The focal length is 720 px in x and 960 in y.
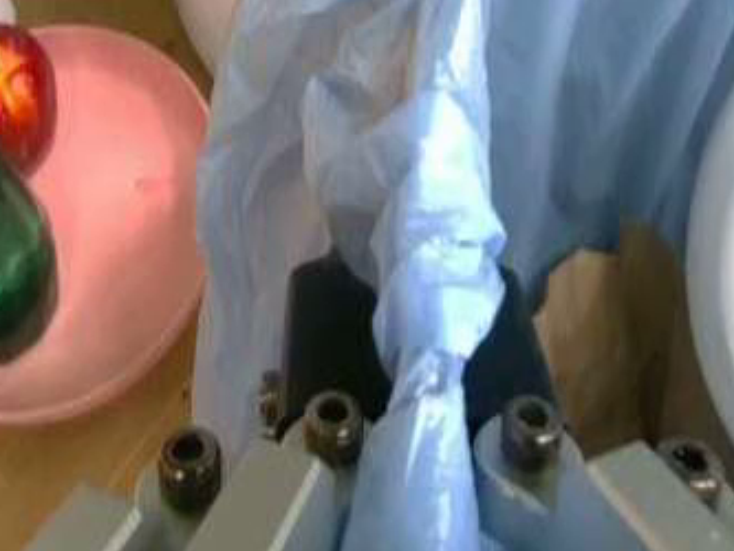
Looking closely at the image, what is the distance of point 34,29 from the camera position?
1.500ft

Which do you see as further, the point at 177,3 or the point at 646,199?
the point at 177,3

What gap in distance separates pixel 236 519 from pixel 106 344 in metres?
0.359

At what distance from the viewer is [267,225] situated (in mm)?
146

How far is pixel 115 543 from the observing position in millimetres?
79

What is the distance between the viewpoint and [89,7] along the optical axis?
0.513 meters

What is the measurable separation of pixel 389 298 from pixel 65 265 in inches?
14.88

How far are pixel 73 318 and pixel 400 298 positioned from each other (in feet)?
1.196

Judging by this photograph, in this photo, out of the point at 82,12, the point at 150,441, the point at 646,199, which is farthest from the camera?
the point at 82,12

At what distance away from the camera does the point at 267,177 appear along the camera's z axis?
0.144 m

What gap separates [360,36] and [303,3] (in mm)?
19

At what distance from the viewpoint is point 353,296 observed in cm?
12.2

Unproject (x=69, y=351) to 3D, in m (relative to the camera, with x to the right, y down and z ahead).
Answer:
(-0.174, 0.033, 0.407)

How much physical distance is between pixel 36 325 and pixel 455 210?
0.363m

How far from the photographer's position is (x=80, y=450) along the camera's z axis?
0.391 metres

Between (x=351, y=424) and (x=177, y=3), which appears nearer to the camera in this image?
(x=351, y=424)

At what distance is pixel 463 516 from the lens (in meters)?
0.086

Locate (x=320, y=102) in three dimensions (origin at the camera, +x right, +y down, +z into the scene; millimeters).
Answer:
(-8, -22, 122)

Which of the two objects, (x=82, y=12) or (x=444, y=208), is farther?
(x=82, y=12)

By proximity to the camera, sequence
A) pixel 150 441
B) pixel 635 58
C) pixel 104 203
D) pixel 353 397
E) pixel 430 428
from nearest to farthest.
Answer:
pixel 430 428 → pixel 353 397 → pixel 635 58 → pixel 150 441 → pixel 104 203

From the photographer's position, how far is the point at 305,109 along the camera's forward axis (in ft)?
0.408

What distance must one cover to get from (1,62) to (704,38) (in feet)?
1.170

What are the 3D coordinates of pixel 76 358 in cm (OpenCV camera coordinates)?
(-16.9, 3.6, 40.6)
